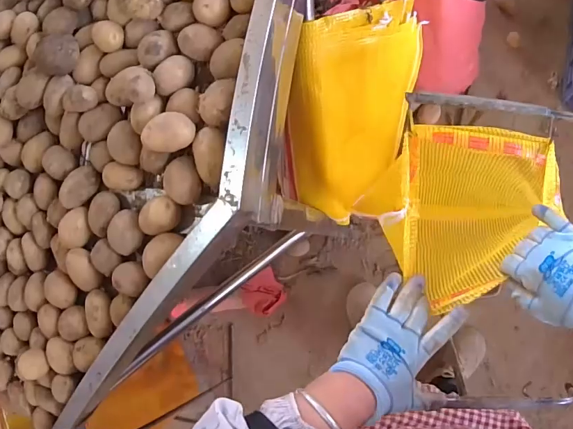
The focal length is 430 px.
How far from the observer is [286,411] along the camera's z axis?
346 mm

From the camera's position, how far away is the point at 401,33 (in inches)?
24.62

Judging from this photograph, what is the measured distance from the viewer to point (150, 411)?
1.189 m

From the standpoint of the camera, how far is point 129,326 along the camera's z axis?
18.68 inches

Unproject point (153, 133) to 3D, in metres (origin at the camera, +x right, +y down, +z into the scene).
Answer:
(-0.147, -0.084, 0.443)

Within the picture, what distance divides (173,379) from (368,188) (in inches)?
36.00

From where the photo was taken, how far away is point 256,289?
1229 millimetres

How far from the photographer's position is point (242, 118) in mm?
427

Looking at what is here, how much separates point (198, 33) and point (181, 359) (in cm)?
109.6

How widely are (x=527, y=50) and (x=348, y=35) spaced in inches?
34.71

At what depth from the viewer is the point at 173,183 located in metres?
0.459

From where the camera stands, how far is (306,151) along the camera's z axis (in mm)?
699

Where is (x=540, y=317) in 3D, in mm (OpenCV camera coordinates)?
(243, 106, 357)

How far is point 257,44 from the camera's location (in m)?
0.423

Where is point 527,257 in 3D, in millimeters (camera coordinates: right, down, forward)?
(232, 45, 368)
